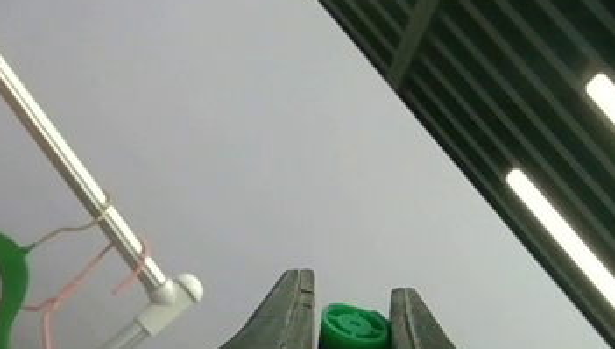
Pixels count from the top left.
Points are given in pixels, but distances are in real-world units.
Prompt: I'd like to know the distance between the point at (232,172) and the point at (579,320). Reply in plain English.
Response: Straight-line distance, the point at (232,172) to the point at (579,320): 43.5 centimeters.

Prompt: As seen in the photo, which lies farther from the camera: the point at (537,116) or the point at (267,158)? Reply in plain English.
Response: Comparing the point at (537,116) with the point at (267,158), the object at greater depth is the point at (537,116).

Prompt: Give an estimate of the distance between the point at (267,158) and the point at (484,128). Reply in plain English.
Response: The distance from the point at (267,158) to the point at (484,128) is 219.7 centimeters.

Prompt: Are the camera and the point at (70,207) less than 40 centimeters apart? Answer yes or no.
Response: No

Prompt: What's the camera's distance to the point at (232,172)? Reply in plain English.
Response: The distance between the lens and the point at (232,172) is 87.4 centimeters.

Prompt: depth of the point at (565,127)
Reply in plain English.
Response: The distance between the lens and the point at (565,127) is 249.0 centimeters.

